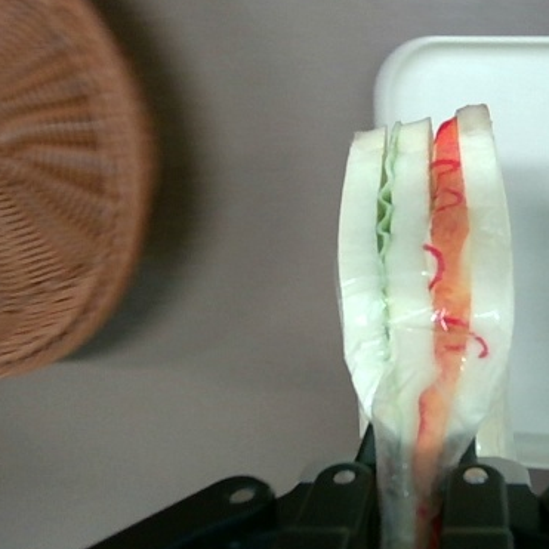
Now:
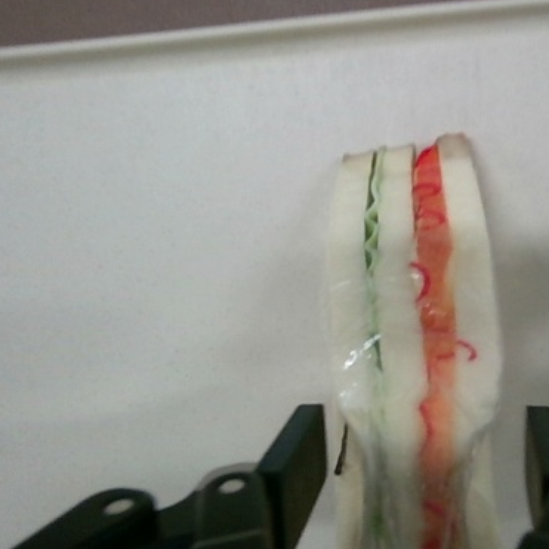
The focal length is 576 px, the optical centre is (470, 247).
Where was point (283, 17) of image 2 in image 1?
out of view
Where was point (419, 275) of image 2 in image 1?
moved
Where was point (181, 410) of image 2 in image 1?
out of view
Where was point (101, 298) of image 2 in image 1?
[520, 199]
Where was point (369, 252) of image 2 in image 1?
moved
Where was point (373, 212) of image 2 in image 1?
moved
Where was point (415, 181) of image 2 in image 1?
moved
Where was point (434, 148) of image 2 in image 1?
moved
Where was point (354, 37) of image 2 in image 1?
out of view
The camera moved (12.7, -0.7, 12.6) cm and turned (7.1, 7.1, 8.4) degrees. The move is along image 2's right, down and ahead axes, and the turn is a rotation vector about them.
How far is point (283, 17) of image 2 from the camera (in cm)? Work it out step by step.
Same point in image 1: out of view, so can't triangulate
Estimated depth: about 20.8 cm
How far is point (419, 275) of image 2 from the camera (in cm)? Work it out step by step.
Same point in image 1: it moved, so can't triangulate
Estimated depth: about 16.1 cm
